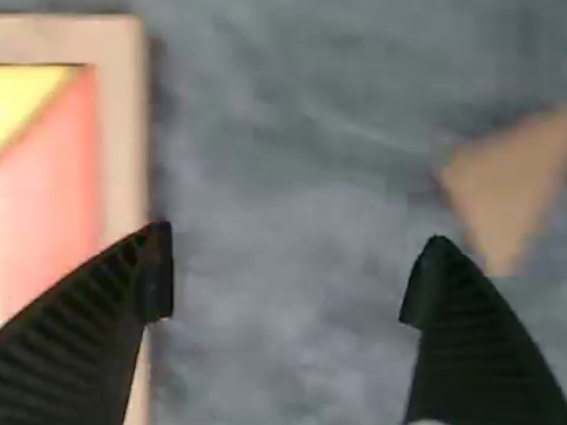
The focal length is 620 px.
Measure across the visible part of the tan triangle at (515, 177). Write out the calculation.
Real span ≈ 2.9 cm
Edges: (460, 145), (556, 202)
Apparent span = sqrt((556 - 460)^2 + (202 - 145)^2) = 112 px
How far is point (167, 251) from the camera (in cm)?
12.3
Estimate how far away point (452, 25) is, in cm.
14.1
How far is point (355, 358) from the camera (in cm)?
16.6
